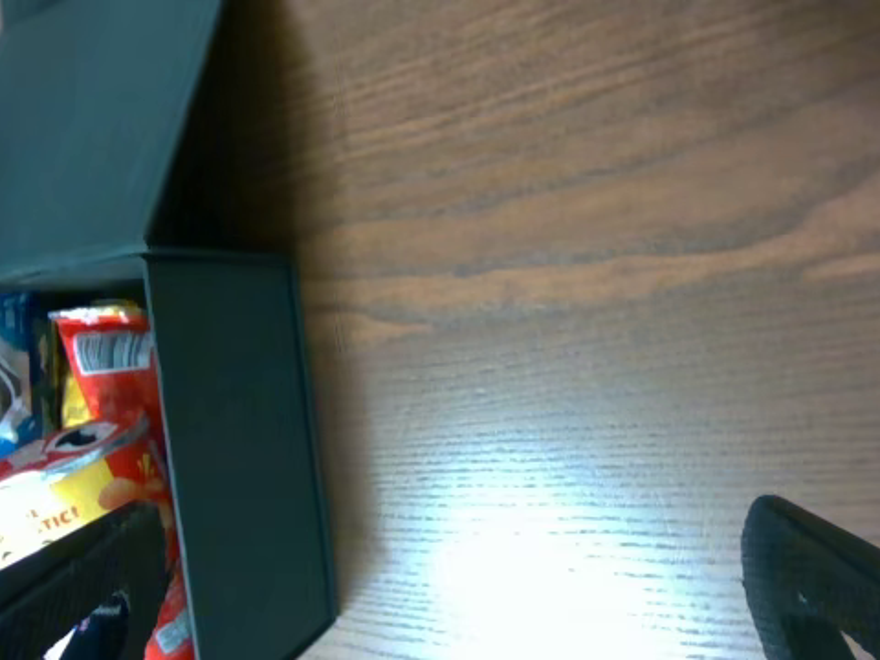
Operator: Give the end-effector-frame move to the lid near [41, 193], all three parts. Measure in centimetres. No need to be exact. Return JSON. Count left and up and forward as positive.
Robot: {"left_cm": 18, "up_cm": 2, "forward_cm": 18}
